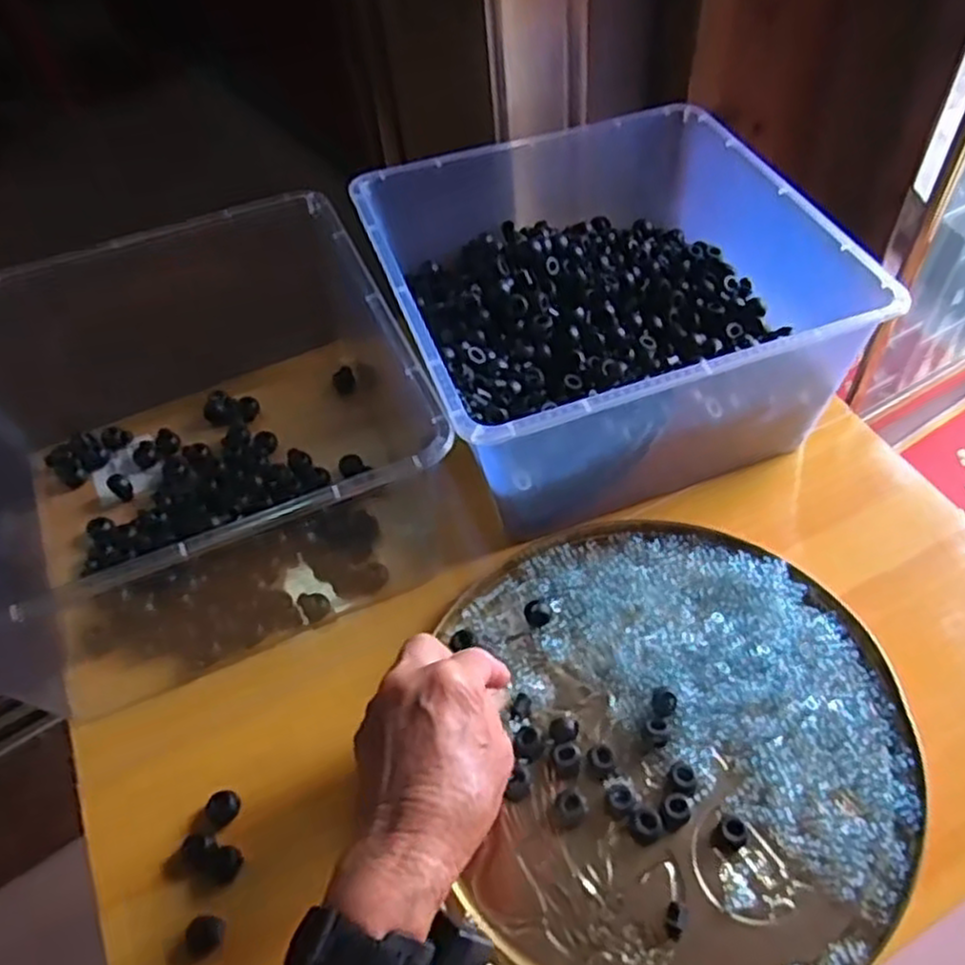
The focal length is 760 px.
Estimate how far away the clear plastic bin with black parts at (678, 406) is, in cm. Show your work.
Edges: (455, 435), (898, 282)
Real size ≈ 35.9 cm
Apparent size = √((898 - 455)² + (435 - 282)²) = 469 px
Distance from the camera = focal length · real size / apparent size = 760 · 35.9 / 469 = 58.2 cm
